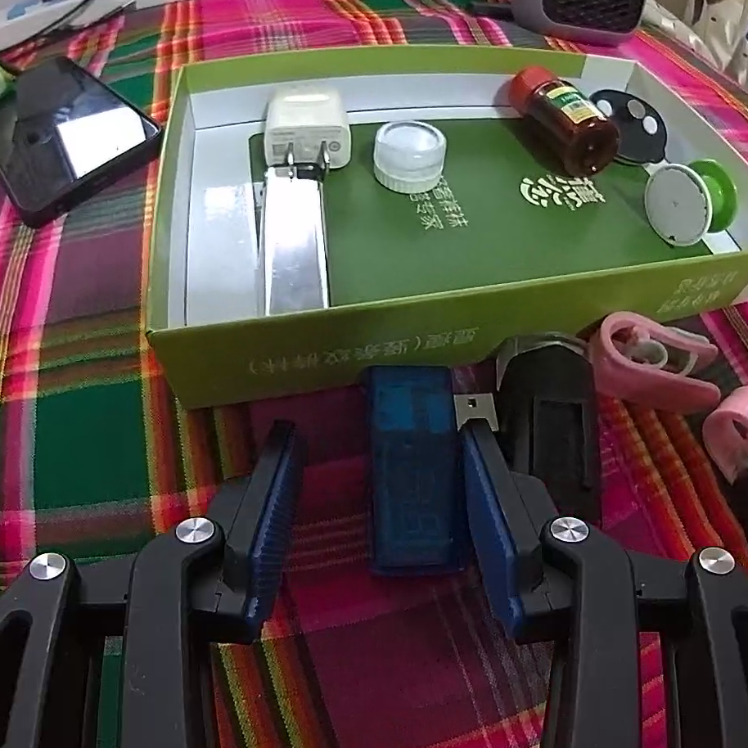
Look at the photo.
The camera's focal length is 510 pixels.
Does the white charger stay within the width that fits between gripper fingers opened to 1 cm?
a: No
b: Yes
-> a
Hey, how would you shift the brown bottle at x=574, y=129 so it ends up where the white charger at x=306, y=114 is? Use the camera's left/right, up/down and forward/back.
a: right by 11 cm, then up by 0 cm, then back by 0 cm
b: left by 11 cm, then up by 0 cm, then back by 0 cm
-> b
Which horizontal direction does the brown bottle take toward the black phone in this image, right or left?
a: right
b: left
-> b
